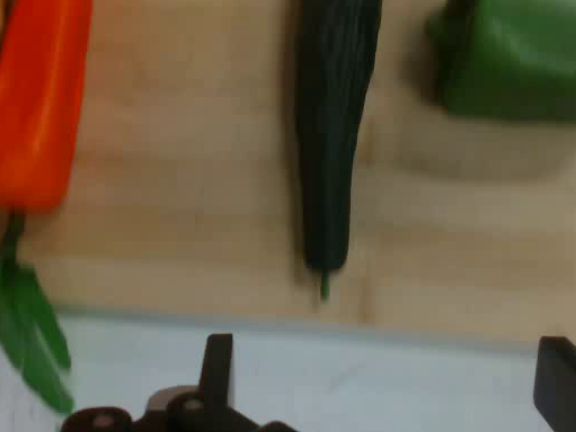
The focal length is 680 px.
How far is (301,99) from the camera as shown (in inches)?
11.60

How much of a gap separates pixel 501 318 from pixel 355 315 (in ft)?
0.203

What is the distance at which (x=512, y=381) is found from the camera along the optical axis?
0.294m

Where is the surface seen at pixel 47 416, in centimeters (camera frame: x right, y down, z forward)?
(-11.0, 9.2, 30.9)

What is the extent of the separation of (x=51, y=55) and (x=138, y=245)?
0.302ft

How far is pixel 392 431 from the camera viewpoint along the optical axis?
29.6 cm

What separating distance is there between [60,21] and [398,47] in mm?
152

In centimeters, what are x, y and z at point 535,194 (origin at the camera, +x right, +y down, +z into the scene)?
(10.8, -0.9, 30.2)

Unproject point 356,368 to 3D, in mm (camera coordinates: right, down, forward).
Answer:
(30, 67, 300)

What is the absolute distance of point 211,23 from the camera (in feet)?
1.065

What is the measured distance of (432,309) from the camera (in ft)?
0.986

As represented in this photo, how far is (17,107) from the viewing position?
0.295 m

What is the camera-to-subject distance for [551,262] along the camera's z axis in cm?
29.8

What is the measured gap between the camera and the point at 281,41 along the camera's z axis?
0.320 meters

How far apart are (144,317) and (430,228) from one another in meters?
0.135

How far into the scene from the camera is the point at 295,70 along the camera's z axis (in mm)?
317

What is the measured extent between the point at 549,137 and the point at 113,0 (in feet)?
0.694

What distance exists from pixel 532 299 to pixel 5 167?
0.761 ft
